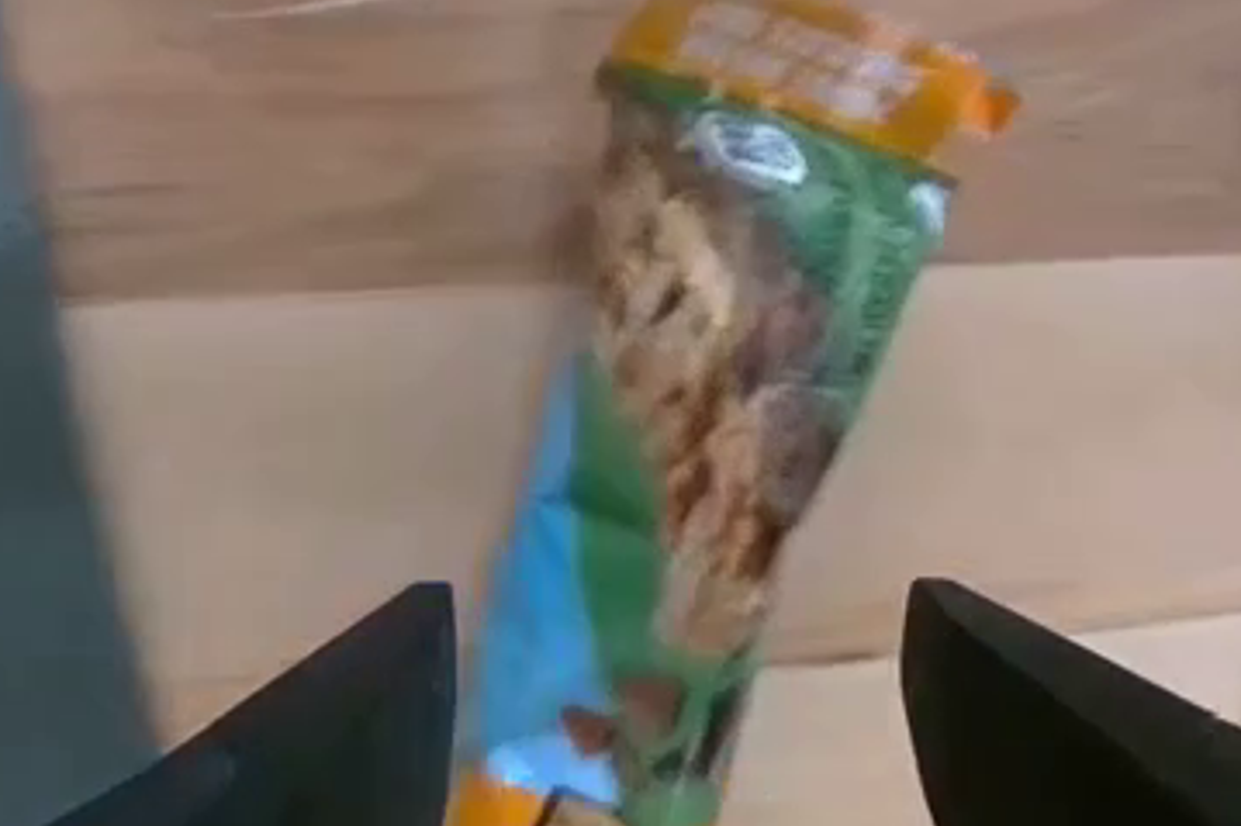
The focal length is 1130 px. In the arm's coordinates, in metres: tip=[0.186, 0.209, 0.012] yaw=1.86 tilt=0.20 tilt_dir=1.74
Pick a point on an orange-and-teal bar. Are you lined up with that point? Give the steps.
Orange-and-teal bar: pixel (713, 464)
Where the gripper would land: (657, 589)
Error right in the picture ≈ 0.005 m
Error up in the picture ≈ 0.013 m
Picture right, in the arm's axes = (cos(yaw), sin(yaw)) = (cos(1.86), sin(1.86)) = (-0.285, 0.958)
Picture up, in the arm's axes = (-sin(yaw), cos(yaw)) = (-0.958, -0.285)
Move = error right × picture right + error up × picture up = 0.005 × (-0.285, 0.958) + 0.013 × (-0.958, -0.285) = (-0.014, 0.001) m
New position = tip + move = (0.186, 0.209) + (-0.014, 0.001) = (0.172, 0.210) m
Distance to move = √((-0.014)² + 0.001²) = 0.014 m
Lined up (within 0.02 m)? 0.014 < 0.02, so yes
